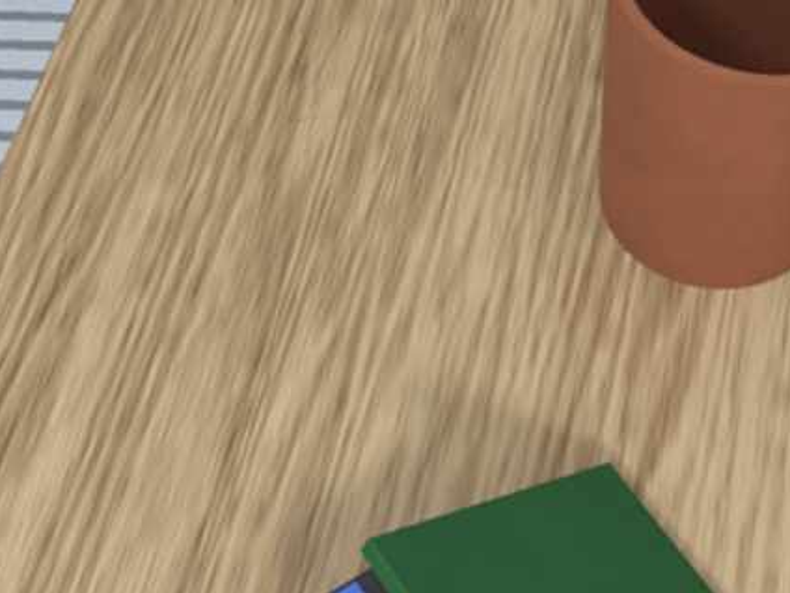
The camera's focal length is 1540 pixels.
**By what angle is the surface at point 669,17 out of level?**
About 88°

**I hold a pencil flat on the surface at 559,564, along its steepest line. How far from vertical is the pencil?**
About 58°

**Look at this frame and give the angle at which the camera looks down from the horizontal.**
About 58°

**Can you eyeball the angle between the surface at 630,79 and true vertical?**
About 2°

